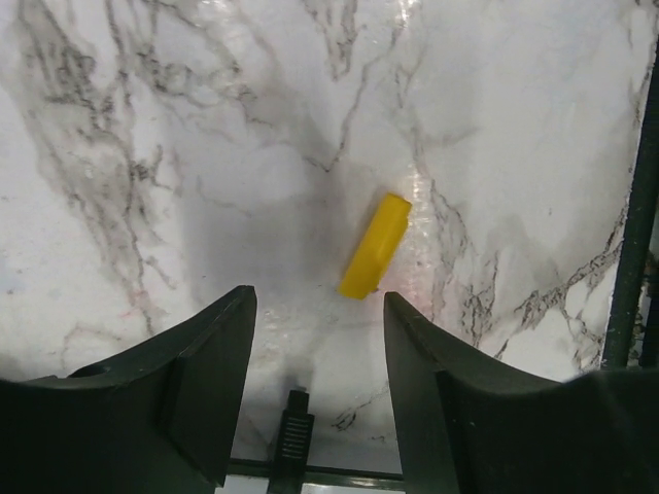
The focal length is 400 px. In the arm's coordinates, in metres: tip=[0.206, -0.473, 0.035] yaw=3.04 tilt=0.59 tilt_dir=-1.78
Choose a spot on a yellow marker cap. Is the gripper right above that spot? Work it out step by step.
Yellow marker cap: at (387, 226)
Going straight down, the gripper lands at: (313, 287)
Gap right in the image: about 0.027 m
Gap up in the image: about 0.027 m
Image right, in the arm's axes = (cos(yaw), sin(yaw)) = (cos(3.04), sin(3.04)) = (-0.995, 0.101)
Image up, in the arm's axes = (-sin(yaw), cos(yaw)) = (-0.101, -0.995)
Move = gap right * image right + gap up * image up = 0.027 * (-0.995, 0.101) + 0.027 * (-0.101, -0.995) = (-0.030, -0.024) m
New position = tip + move = (0.206, -0.473) + (-0.030, -0.024) = (0.176, -0.497) m
Length of the move = sqrt((-0.030)^2 + (-0.024)^2) = 0.038 m
Lined up (within 0.02 m)? 0.038 >= 0.02, so no
